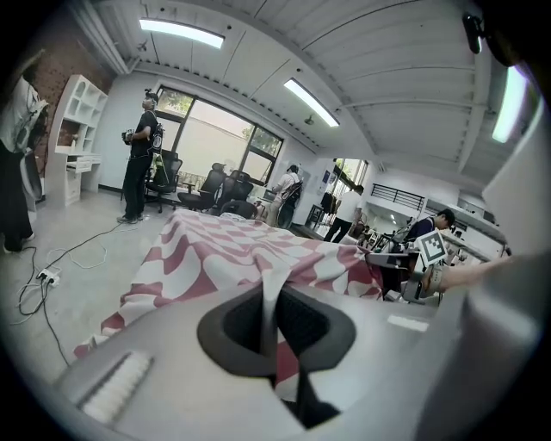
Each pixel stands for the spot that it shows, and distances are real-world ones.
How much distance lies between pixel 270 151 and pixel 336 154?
2050 mm

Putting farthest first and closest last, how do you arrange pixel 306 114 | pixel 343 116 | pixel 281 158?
pixel 281 158 > pixel 306 114 > pixel 343 116

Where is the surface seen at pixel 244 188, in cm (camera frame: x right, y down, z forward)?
(-47.1, -50.9, 220.6)

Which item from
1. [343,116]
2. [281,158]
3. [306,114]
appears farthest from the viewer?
[281,158]

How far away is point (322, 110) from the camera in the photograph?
1748mm

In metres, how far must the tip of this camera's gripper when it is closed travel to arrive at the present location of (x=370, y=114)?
3.052

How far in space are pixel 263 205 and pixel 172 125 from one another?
2988 millimetres

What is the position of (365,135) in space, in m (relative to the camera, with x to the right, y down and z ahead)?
(1.983, -1.734, 2.127)

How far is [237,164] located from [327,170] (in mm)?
3470

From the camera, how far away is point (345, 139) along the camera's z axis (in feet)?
9.348

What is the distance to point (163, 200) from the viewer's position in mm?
2345

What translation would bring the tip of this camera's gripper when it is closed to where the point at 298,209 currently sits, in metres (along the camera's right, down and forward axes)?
(0.820, -0.291, 3.899)

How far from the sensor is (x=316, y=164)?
4.383 m

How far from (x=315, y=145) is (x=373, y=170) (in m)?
3.977

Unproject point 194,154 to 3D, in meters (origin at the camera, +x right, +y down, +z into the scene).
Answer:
(-1.940, -1.568, 2.774)

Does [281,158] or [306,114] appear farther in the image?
[281,158]

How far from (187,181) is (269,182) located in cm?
232.3

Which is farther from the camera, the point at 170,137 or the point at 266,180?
the point at 266,180

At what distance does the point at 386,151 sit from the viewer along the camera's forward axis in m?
2.370

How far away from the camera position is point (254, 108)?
268.1 centimetres

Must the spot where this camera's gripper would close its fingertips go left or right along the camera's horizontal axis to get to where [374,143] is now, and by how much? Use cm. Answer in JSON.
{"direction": "right", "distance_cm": 247.7}

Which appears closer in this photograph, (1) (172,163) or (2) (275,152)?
(1) (172,163)

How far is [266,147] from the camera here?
3656 millimetres

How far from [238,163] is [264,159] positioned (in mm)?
835

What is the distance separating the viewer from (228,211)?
2.145 metres

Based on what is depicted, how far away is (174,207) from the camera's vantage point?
92.51 inches
